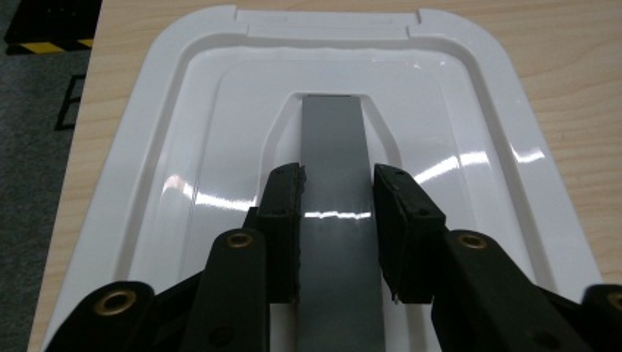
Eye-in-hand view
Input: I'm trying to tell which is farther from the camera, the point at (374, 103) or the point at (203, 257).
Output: point at (374, 103)
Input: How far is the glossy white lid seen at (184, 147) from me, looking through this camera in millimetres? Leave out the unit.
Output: 129
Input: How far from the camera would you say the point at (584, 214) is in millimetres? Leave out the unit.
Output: 126
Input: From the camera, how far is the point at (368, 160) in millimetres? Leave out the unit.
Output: 109
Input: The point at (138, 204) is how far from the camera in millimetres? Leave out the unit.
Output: 118
